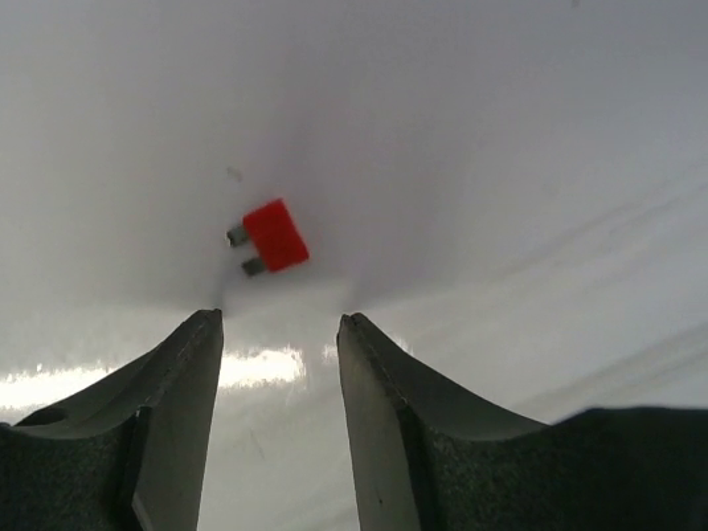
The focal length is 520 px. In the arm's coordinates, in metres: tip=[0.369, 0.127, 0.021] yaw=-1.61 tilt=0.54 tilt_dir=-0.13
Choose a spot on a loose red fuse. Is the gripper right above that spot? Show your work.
Loose red fuse: pixel (270, 237)
Spot straight below the gripper: (269, 312)
Offset right in the picture ≈ 0.001 m
Offset up in the picture ≈ 0.024 m
Picture right, in the arm's axes = (cos(yaw), sin(yaw)) = (cos(-1.61), sin(-1.61)) = (-0.039, -0.999)
Picture up, in the arm's axes = (-sin(yaw), cos(yaw)) = (0.999, -0.039)
Move = offset right × picture right + offset up × picture up = 0.001 × (-0.039, -0.999) + 0.024 × (0.999, -0.039) = (0.024, -0.002) m
Goal = tip + move = (0.369, 0.127) + (0.024, -0.002) = (0.393, 0.125) m
Length of the move = √(0.024² + (-0.002)²) = 0.024 m
Lined up (within 0.02 m)? 0.024 ≥ 0.02, so no
